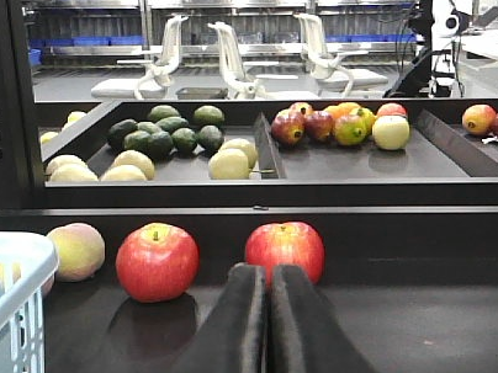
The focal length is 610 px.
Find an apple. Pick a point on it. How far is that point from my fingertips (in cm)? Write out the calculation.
Where the fingertips would meet: pixel (265, 311), depth ≈ 12.0 cm
Apple: pixel (286, 248), depth ≈ 72.7 cm
Ahead = object depth - fingertip depth = 72.7 - 12.0 = 60.7 cm
Right of the fingertips ≈ 2.6 cm
Down from the fingertips ≈ 7.5 cm
Distance = sqrt(ahead^2 + right^2 + down^2) = sqrt(60.7^2 + 2.6^2 + 7.5^2) = 61.2 cm
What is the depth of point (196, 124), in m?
1.58
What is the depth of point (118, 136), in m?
1.40
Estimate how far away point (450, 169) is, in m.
1.27
